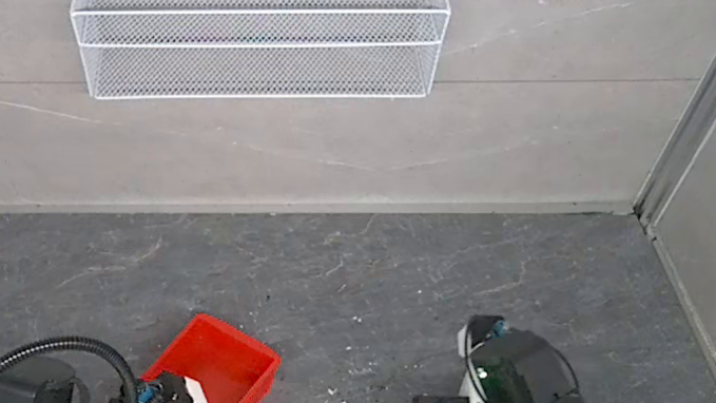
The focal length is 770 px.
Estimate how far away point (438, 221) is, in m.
1.22
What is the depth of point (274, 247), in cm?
119.0
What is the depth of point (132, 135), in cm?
117.1
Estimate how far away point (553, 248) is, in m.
1.20
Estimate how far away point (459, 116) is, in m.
1.14
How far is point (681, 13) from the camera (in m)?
1.01
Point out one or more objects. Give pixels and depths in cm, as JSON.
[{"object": "white wire mesh basket", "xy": [201, 41], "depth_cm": 102.5}]
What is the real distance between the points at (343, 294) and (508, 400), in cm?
50.0
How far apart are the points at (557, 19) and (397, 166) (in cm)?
31.4
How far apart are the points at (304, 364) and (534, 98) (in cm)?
51.1
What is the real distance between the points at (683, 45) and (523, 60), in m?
0.21
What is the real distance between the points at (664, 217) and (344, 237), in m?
0.54
